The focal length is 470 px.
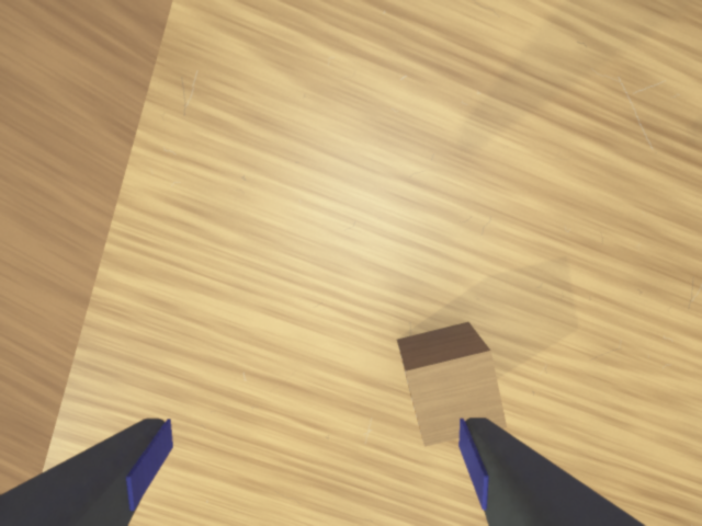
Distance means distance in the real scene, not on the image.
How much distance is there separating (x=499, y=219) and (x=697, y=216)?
8.5 cm

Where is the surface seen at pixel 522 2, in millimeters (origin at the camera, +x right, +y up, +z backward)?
(67, 102, -186)

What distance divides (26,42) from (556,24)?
0.210 meters

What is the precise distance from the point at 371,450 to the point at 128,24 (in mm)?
212

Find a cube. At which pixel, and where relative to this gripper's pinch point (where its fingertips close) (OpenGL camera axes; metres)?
(450, 380), offset (0.048, 0.001, -0.054)

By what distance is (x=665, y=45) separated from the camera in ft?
0.625

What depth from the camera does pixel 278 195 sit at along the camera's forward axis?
0.201 metres

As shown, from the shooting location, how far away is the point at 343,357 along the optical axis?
8.54 inches

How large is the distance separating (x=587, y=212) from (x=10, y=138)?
9.59 inches

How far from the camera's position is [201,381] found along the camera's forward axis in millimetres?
219

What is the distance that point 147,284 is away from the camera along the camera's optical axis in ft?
0.685

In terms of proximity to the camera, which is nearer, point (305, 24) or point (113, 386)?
point (305, 24)

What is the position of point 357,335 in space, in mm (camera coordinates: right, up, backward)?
(3, -33, -215)

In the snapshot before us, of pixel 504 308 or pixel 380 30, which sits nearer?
pixel 380 30

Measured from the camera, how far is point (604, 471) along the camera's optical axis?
0.757ft

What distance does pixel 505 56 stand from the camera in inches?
7.50

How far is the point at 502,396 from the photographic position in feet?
0.728
